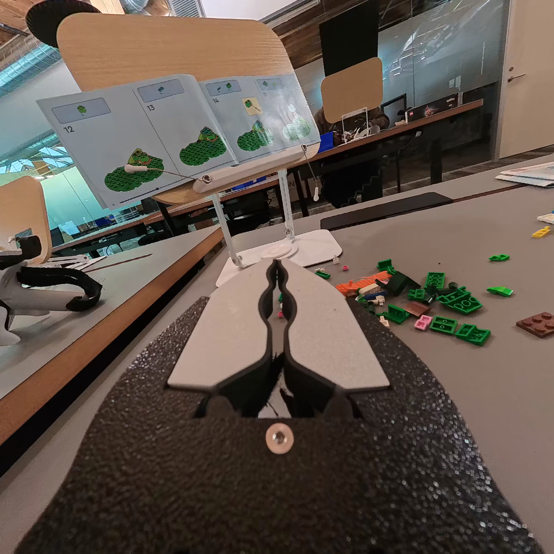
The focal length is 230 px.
1. Now determine: the spot at pixel (122, 182) or the spot at pixel (26, 191), which is farther from the camera?
spot at pixel (26, 191)
2. What is the distance between the spot at pixel (248, 328) and the spot at pixel (73, 74), measured point to point (centimetres)? Leave out the unit.
38.3
3. Of the spot at pixel (28, 283) and the spot at pixel (377, 181), which one is farther from the camera?
spot at pixel (377, 181)
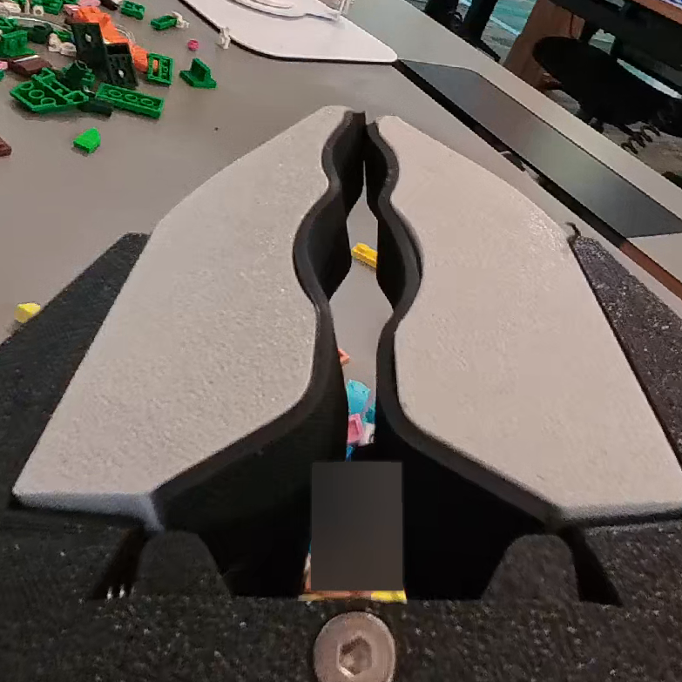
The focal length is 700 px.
4. Now determine: the spot at pixel (532, 437) or the spot at pixel (251, 564), which is farther from the camera?
spot at pixel (251, 564)
5. What is the distance between the spot at pixel (70, 317) and the spot at pixel (532, 437), measured point to point (centimetres)? Leave out the unit.
5.3
6. Of the spot at pixel (459, 389) and the spot at pixel (520, 214), which one is farther from the camera?
spot at pixel (520, 214)
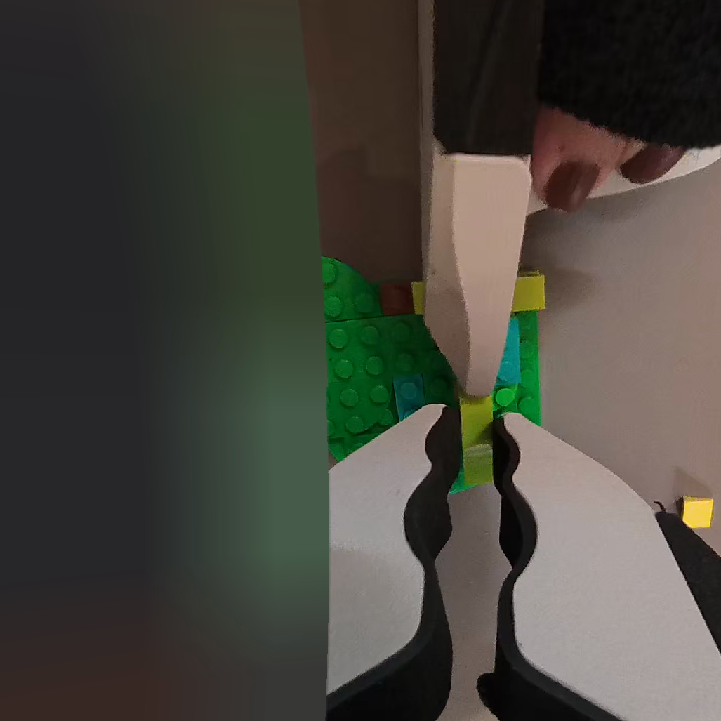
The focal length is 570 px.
7. Now determine: the spot at pixel (454, 194) or the spot at pixel (387, 88), which is farther from the camera?
spot at pixel (387, 88)
8. What is the distance between the spot at pixel (681, 50) and the spot at pixel (712, 50), measured point to point (centimetres)? Leave out the unit.
0.4
9. Of the spot at pixel (712, 50) and the spot at pixel (352, 483), which one is farther from the camera?
spot at pixel (352, 483)
